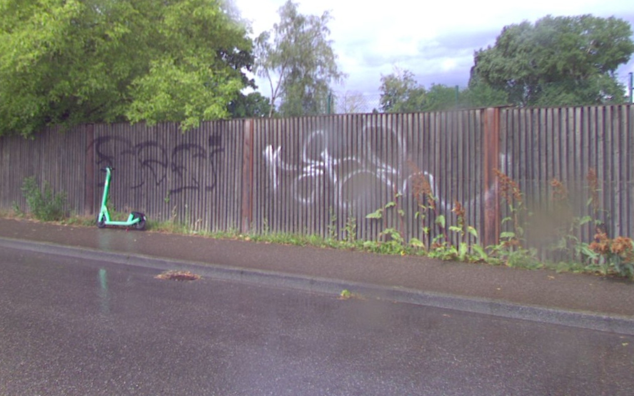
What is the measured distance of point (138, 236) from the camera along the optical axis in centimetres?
1111

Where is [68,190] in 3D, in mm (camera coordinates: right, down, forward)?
(-5358, -115, 12900)

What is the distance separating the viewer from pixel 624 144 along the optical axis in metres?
8.47

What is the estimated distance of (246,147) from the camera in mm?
10907

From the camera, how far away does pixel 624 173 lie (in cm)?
851

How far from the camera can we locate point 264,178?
10769 mm

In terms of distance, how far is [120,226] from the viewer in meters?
11.3

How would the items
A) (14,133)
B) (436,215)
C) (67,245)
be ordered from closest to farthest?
(436,215) < (67,245) < (14,133)

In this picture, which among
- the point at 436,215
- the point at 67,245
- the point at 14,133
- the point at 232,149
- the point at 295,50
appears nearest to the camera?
the point at 436,215

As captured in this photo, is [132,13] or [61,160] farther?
[61,160]

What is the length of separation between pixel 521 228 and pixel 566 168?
941 mm

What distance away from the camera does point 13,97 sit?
10968 mm

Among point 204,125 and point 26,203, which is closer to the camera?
point 204,125

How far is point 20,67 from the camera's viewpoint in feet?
35.4

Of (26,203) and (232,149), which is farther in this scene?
(26,203)

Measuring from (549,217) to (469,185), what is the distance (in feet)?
3.46

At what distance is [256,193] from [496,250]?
388 cm

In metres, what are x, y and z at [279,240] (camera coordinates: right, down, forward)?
(-0.62, 0.67, 10.27)

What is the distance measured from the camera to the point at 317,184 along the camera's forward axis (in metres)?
10.3

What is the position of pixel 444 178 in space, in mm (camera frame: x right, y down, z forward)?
(1780, -282, 9462)

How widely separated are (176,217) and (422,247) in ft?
15.0

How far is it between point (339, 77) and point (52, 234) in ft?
215

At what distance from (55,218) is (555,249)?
925 centimetres
